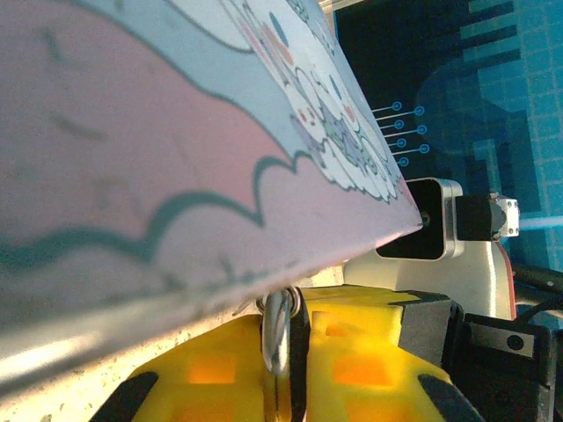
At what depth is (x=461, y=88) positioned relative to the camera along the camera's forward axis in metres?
0.620

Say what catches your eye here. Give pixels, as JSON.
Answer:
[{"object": "padlock", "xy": [290, 352]}]

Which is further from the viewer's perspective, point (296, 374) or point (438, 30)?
point (438, 30)

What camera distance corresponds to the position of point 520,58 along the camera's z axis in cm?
58.5

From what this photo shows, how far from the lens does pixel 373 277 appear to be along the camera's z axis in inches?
18.66

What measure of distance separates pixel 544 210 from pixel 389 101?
1.079ft

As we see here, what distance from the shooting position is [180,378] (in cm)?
6.1

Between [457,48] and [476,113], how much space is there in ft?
0.421

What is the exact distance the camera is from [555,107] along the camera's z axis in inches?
22.12

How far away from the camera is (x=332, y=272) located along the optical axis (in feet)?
1.421

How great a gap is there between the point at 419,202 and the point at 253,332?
0.429 ft

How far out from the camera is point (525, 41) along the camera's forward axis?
0.583 metres

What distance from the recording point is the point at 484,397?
13.5 centimetres

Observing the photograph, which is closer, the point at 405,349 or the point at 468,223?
the point at 405,349

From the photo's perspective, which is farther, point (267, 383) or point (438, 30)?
point (438, 30)

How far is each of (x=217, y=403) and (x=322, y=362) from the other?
0.021 meters

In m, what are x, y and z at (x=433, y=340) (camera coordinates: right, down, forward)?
(0.057, 0.049, 0.128)

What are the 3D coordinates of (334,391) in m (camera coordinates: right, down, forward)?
(0.009, 0.030, 0.057)
